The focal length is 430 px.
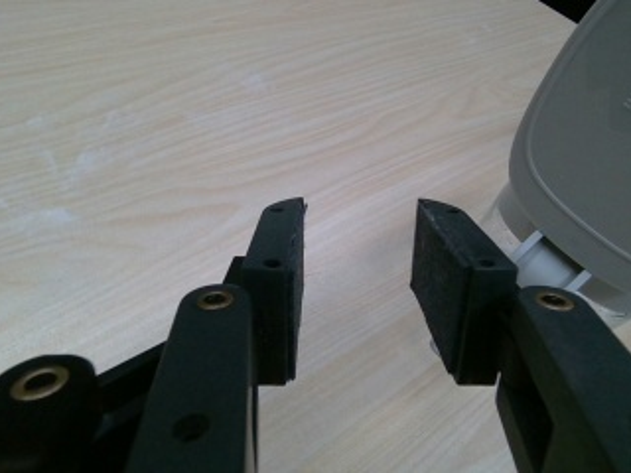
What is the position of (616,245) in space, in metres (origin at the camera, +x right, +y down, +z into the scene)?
(0.089, 0.003, 0.122)

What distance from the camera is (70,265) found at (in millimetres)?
210

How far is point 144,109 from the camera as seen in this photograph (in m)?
0.285

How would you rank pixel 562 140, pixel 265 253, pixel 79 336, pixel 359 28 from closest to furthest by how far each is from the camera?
pixel 265 253
pixel 562 140
pixel 79 336
pixel 359 28

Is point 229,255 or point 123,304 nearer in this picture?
point 123,304

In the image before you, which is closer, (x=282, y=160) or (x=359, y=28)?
(x=282, y=160)

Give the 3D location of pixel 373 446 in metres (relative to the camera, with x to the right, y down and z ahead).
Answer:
(0.025, 0.089, 0.181)

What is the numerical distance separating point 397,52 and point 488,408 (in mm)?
313

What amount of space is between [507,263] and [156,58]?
1.037 ft

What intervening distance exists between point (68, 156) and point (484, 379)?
0.827ft

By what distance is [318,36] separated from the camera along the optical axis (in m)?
0.381

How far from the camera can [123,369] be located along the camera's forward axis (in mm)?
72

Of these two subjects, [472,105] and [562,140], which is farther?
[472,105]

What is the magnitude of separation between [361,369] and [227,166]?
0.476ft

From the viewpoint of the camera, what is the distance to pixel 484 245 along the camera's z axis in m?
0.089

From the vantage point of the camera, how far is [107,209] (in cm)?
23.3

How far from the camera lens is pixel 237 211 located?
24.5 centimetres

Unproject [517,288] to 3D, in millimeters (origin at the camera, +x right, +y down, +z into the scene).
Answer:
(39, 10, 81)

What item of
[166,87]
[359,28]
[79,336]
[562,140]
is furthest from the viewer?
[359,28]

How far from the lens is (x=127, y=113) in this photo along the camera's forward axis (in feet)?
0.918

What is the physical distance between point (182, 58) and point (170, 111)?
0.209 feet

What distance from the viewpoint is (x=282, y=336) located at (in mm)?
85

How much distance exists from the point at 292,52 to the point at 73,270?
24.6 cm
